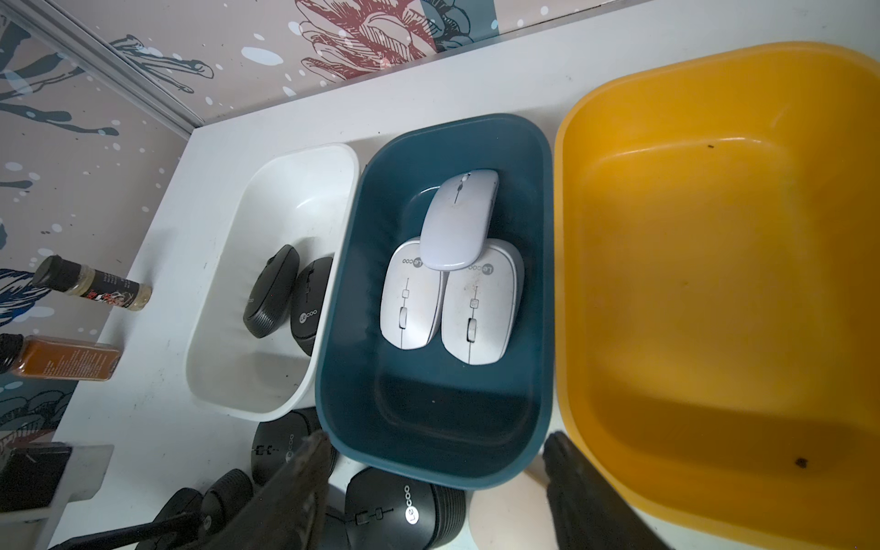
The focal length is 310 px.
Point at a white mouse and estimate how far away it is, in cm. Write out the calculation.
Position in the image: (484, 289)
Opposite edges: (445, 291), (516, 310)
Apparent span = √((516 - 445)² + (310 - 291)²) = 73 px
True span ≈ 5.8 cm
Distance = focal length · true span / apparent span = 310 · 5.8 / 73 = 24.6 cm
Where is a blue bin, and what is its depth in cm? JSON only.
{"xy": [441, 420], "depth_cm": 24.4}
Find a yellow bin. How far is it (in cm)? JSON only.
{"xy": [719, 155], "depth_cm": 23.3}
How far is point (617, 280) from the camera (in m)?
0.232
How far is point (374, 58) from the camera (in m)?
0.462
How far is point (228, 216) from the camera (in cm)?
46.2
